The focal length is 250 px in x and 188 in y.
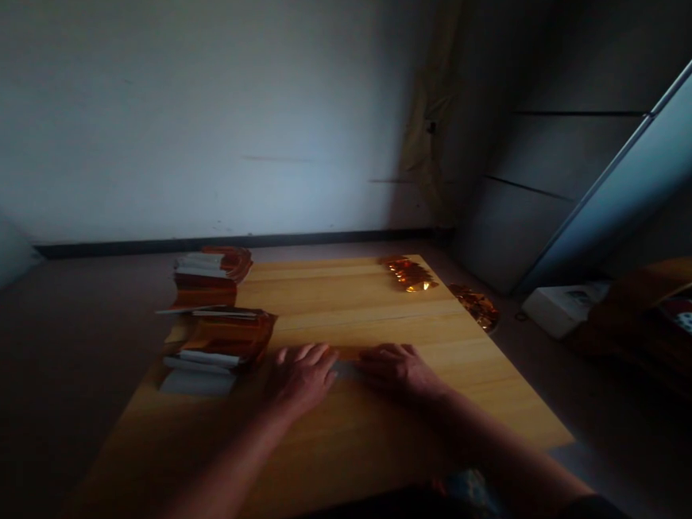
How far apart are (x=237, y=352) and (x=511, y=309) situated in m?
1.30

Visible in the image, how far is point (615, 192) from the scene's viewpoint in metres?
0.84

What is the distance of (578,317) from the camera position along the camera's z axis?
95.7cm

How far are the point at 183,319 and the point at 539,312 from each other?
4.481ft

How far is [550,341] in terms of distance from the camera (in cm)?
99.9

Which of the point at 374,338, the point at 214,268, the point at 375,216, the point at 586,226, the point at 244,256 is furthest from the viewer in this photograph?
the point at 375,216

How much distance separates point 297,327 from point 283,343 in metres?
0.05

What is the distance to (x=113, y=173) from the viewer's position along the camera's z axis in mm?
1514

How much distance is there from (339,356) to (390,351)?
0.09 meters

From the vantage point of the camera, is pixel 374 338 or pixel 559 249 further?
pixel 559 249

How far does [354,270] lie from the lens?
0.69 m

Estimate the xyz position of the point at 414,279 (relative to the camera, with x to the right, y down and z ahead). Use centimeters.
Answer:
(18.2, 6.9, 64.6)

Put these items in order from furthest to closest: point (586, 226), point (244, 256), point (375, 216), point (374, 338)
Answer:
1. point (375, 216)
2. point (586, 226)
3. point (244, 256)
4. point (374, 338)

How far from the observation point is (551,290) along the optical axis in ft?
3.73

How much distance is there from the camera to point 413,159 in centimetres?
144.5

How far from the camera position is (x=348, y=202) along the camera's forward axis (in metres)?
1.66

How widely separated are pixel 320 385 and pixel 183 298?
0.42m

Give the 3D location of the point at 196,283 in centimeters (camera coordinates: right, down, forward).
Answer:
(-32.2, 6.8, 58.5)

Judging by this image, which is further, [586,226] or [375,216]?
[375,216]

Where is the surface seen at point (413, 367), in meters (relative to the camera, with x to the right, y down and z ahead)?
(0.104, 0.219, 0.372)

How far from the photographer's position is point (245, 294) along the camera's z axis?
1.973ft

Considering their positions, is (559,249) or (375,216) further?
(375,216)

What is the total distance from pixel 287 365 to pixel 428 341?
0.851 ft
